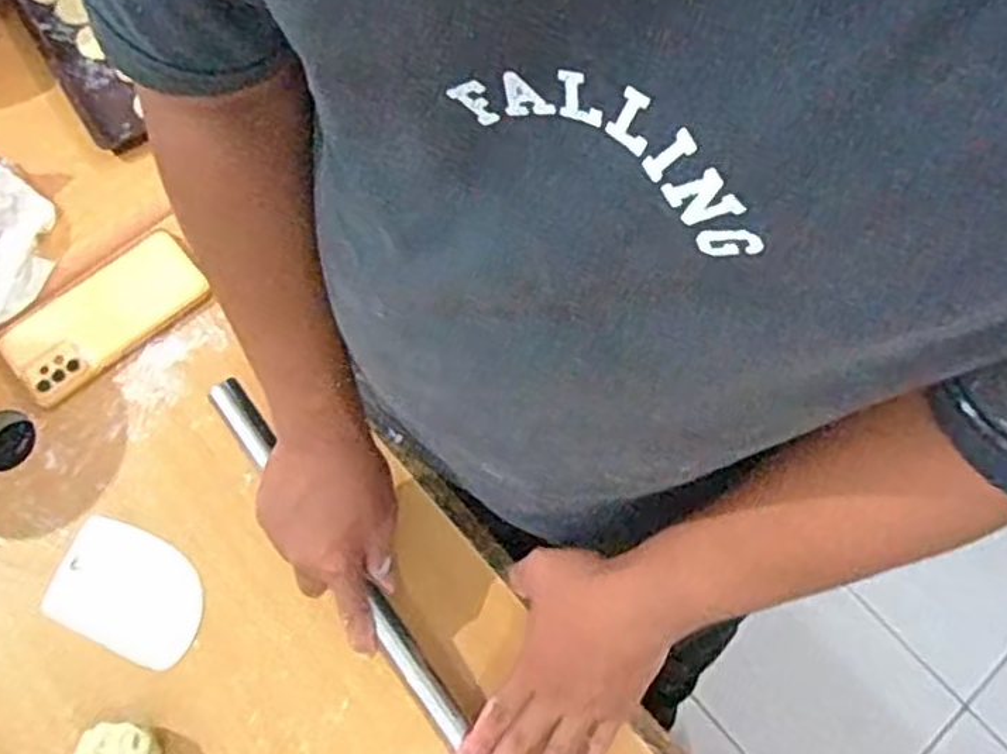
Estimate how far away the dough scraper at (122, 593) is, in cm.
63.5
